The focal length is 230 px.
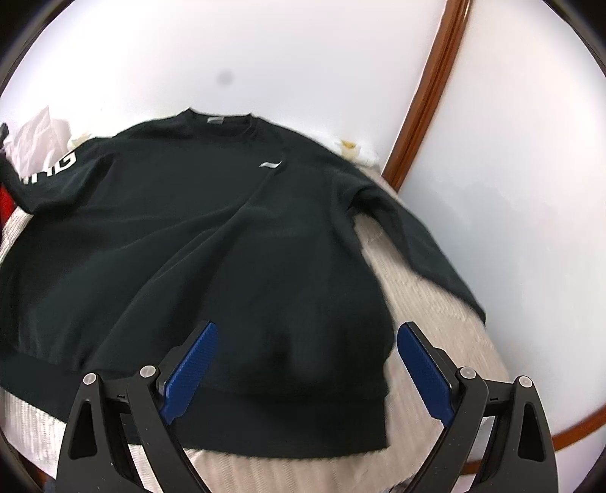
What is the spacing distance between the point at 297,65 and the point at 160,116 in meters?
0.356

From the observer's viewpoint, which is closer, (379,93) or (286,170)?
(286,170)

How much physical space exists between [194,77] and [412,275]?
60.8 cm

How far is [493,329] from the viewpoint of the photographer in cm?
35.6

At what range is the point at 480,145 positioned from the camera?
0.372 m

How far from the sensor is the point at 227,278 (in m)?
0.197

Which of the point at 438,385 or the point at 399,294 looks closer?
the point at 438,385

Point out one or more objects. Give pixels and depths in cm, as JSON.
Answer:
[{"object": "sweatshirt", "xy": [212, 247], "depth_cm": 20.9}, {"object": "striped bed cover", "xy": [435, 322], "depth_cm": 24.3}]

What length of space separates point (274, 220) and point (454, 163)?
47.7cm

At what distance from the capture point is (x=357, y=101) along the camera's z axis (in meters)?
0.500

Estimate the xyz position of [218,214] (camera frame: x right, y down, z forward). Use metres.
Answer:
(-0.110, -0.054, 0.267)

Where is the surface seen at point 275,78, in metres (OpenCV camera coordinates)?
(-0.079, -0.424, 0.426)

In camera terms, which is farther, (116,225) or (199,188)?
(199,188)

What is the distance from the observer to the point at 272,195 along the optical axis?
327 mm

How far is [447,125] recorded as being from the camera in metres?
0.452

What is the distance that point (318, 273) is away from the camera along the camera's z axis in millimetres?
218

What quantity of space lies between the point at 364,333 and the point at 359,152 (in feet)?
1.698

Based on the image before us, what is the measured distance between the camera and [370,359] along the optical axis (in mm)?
162
